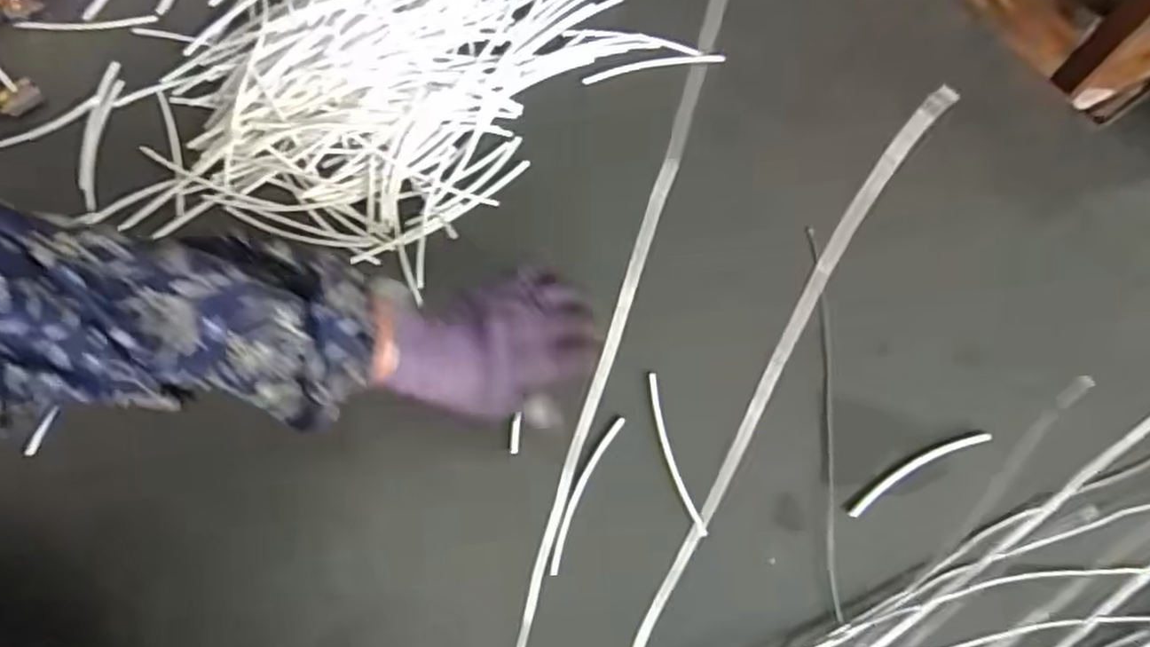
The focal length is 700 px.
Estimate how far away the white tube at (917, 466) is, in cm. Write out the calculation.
Edges: (845, 510), (983, 430)
Actual size ~ 12.0 cm
Size in pixels = sqrt((983 - 845)**2 + (510 - 430)**2) = 160 px
Depth = focal length * actual size / size in pixels = 700 * 12.0 / 160 = 52.5 cm
